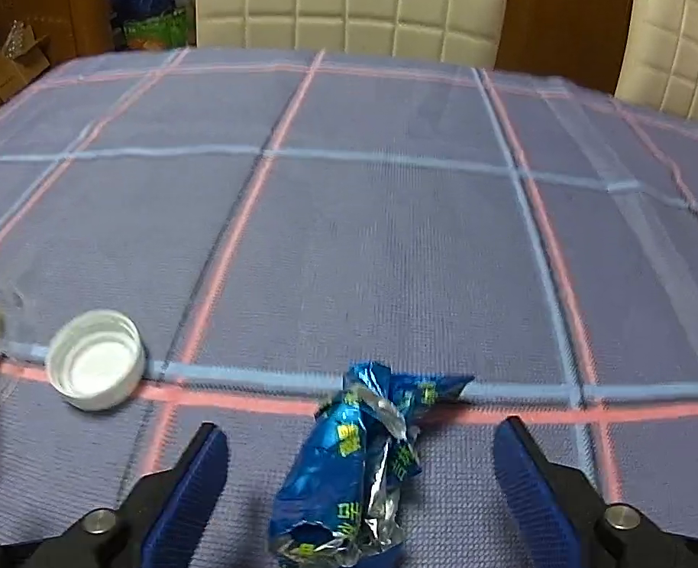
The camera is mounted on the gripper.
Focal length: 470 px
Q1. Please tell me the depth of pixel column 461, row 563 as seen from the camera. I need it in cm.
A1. about 11.9 centimeters

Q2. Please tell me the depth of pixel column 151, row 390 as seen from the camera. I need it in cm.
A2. about 15.7 centimeters

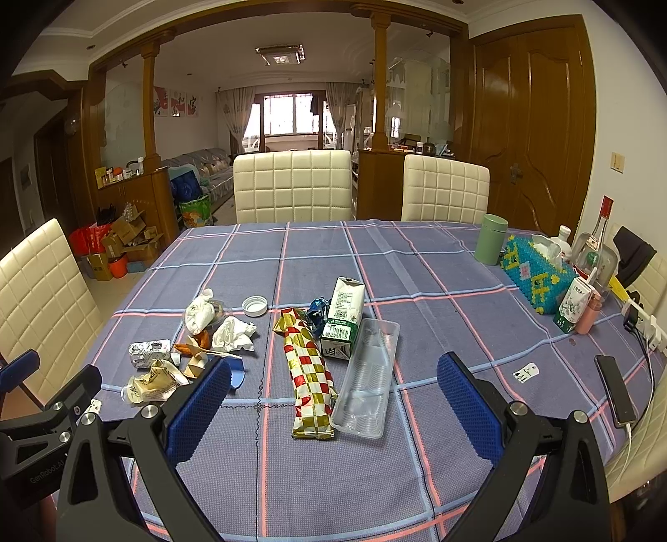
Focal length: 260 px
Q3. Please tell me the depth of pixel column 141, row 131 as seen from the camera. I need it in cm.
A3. about 157.6 centimeters

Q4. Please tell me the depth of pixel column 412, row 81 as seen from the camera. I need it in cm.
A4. about 198.0 centimeters

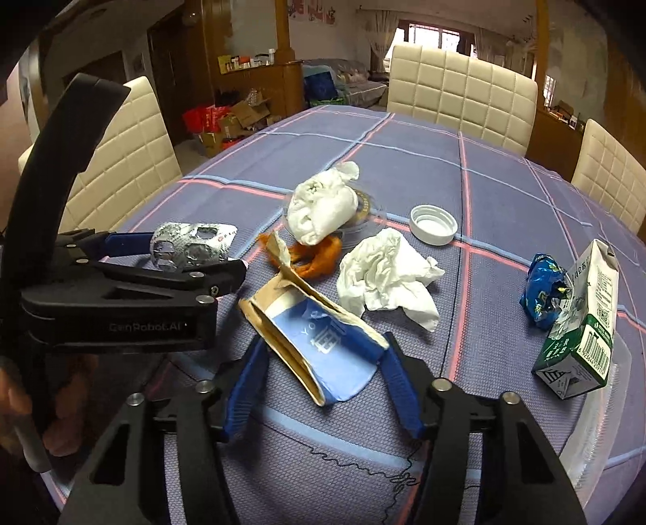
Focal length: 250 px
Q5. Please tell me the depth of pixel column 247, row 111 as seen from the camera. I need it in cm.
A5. about 176.5 centimeters

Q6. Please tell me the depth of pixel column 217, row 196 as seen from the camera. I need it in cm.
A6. about 23.0 centimeters

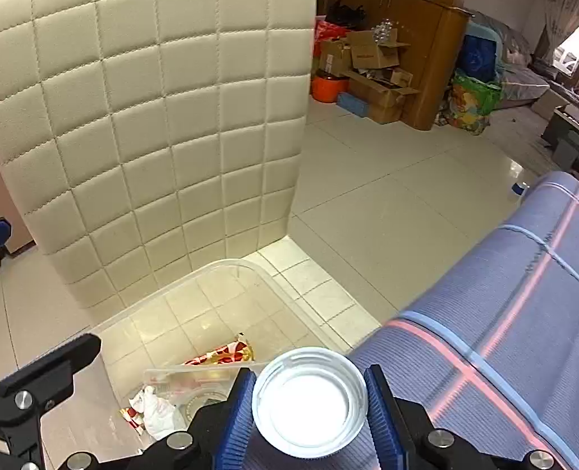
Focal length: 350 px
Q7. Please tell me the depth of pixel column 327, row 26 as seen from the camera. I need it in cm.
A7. about 188.2 centimeters

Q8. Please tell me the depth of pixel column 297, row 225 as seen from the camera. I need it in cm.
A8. about 133.4 centimeters

